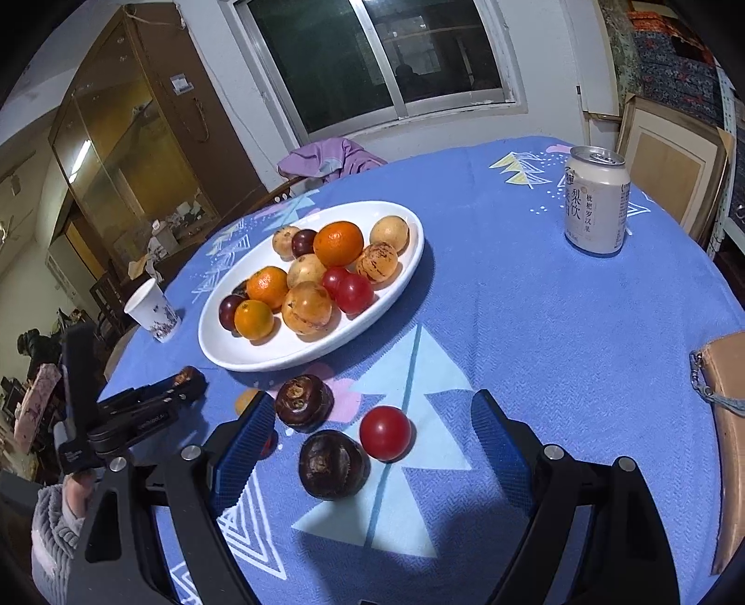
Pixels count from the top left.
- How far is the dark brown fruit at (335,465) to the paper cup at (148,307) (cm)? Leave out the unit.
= 36.6
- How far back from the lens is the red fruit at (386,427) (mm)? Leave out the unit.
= 144
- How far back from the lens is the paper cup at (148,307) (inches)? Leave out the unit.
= 12.6
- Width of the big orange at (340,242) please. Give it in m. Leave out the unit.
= 0.045
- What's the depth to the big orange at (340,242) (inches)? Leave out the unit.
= 9.5
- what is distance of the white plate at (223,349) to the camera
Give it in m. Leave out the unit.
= 0.250
